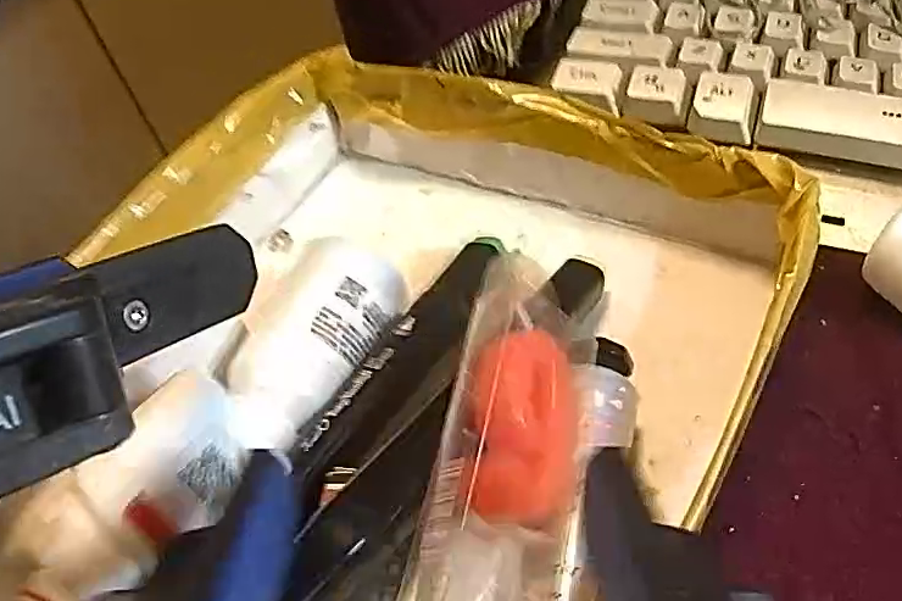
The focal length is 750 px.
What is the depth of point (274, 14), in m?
1.03
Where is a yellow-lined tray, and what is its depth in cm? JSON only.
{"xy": [788, 228], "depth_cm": 17.6}
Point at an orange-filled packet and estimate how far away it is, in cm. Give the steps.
Pixel: (513, 435)
Opposite edges: (424, 500), (553, 533)
Span in the image = √((553 − 424)² + (533 − 500)²) = 133 px
Physical span ≈ 2.7 cm
Depth = focal length × physical span ÷ span in the image = 750 × 2.7 ÷ 133 = 15.2 cm
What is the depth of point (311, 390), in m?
0.19
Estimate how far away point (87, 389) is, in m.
0.09
